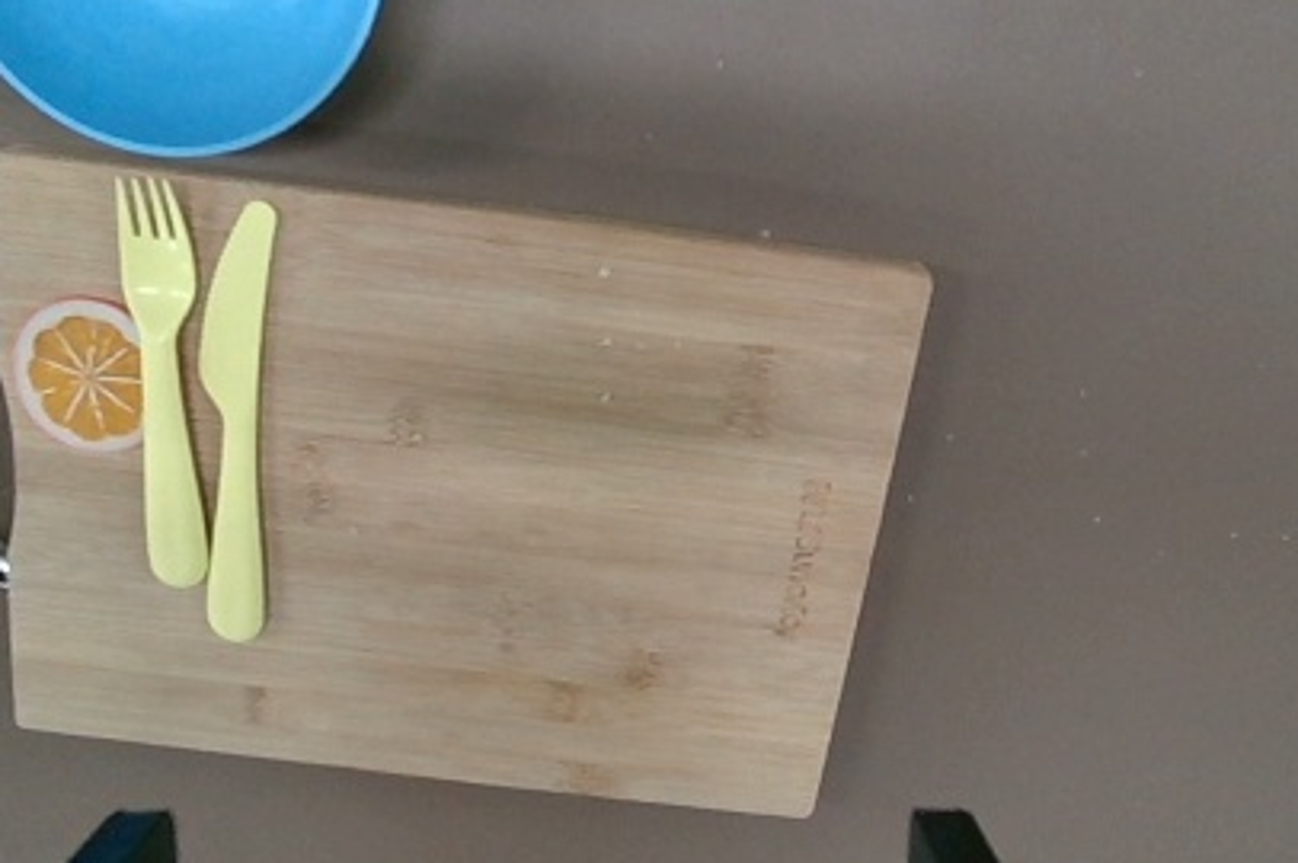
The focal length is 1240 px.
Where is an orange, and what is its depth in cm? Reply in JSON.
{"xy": [78, 346], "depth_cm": 44.0}
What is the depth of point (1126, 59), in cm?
42.1
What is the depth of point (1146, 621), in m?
0.496
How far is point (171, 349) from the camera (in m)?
0.436
